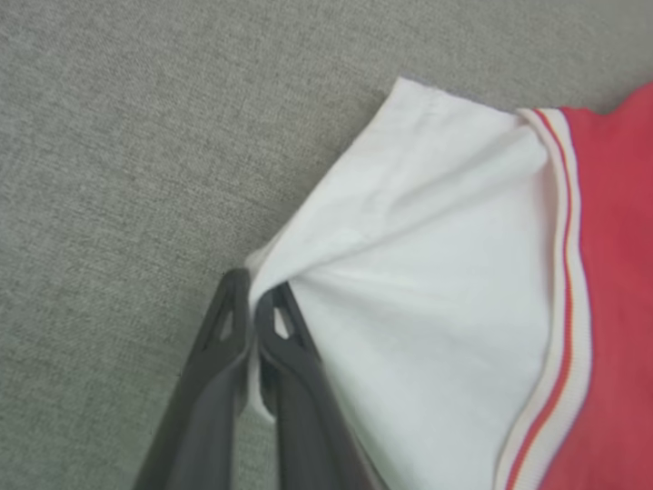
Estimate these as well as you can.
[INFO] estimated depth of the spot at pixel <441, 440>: 14.1 centimeters.
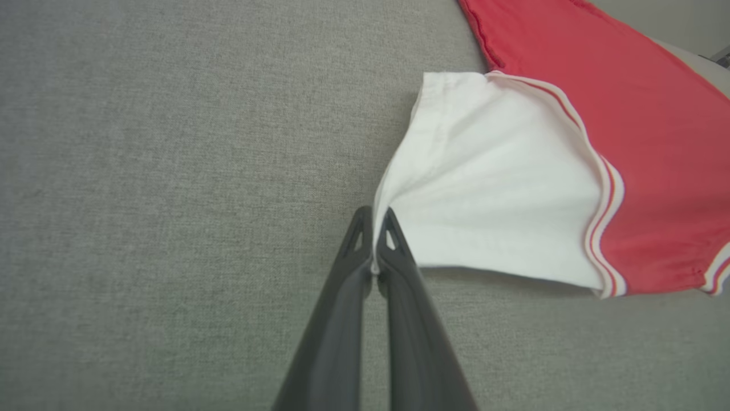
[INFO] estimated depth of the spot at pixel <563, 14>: 28.4 centimeters.
